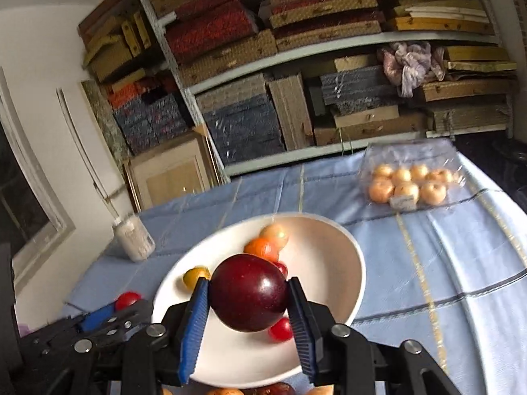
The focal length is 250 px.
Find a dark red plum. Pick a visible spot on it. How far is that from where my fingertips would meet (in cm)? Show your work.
Where the fingertips would meet: pixel (249, 291), depth ≈ 12.9 cm
Dark red plum: pixel (249, 298), depth ≈ 10.7 cm
Forward = object depth - fingertip depth = 10.7 - 12.9 = -2.2 cm
Right of the fingertips ≈ 0.0 cm
Down from the fingertips ≈ -0.3 cm
Total distance = √(forward² + right² + down²) = √((-2.2)² + 0.0² + (-0.3)²) = 2.2 cm
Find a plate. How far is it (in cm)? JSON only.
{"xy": [346, 279], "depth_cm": 24.2}
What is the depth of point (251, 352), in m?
0.227
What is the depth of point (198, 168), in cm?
133.5
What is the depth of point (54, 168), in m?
1.073
